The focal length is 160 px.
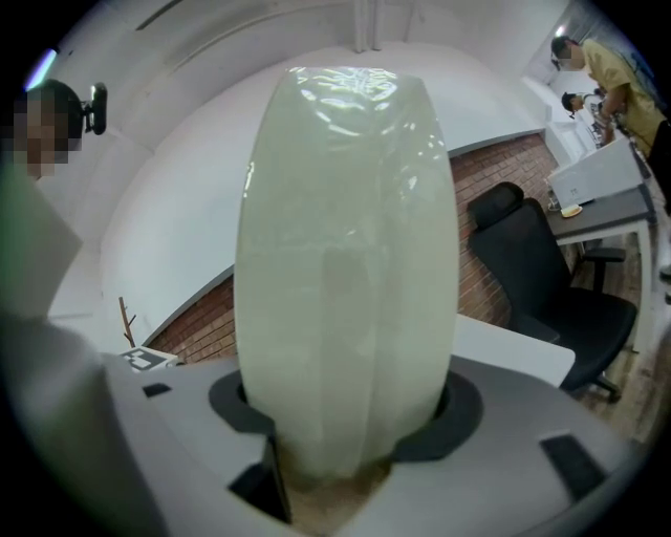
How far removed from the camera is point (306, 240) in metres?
0.049

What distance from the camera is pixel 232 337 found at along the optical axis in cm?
74.8

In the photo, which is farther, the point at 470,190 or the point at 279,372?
the point at 470,190

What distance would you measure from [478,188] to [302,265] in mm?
1206

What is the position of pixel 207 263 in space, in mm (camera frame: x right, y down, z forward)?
(-646, -21, 634)

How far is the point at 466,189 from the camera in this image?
731 millimetres

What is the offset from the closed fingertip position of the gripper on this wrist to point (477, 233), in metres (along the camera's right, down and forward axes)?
(0.729, -0.236, 0.560)

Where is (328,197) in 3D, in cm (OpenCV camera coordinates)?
(-0.4, -2.3, 5.0)

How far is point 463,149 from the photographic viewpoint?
64.6 cm

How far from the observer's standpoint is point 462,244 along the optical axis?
2.340 ft

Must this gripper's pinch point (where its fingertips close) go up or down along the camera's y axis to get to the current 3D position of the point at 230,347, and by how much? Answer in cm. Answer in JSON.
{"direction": "down", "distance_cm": 40.5}

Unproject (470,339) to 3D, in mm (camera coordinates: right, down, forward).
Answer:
(433, 237, 412)

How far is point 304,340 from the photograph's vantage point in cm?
5.0

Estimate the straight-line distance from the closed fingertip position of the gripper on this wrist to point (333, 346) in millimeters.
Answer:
63

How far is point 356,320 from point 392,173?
5.3 centimetres

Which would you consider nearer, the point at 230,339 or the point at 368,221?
the point at 368,221

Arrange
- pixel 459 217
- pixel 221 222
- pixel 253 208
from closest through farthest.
pixel 253 208
pixel 221 222
pixel 459 217

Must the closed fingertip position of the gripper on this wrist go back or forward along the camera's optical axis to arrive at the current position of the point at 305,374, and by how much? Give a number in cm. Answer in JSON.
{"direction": "back", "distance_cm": 5.7}

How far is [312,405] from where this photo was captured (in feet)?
0.164

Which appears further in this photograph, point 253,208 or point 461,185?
point 461,185

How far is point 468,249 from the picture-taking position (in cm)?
71.0

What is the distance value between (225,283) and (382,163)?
0.981 m

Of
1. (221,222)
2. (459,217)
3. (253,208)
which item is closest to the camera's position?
(253,208)

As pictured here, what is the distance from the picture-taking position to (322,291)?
50 mm

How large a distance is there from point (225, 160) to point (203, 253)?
1.724 ft
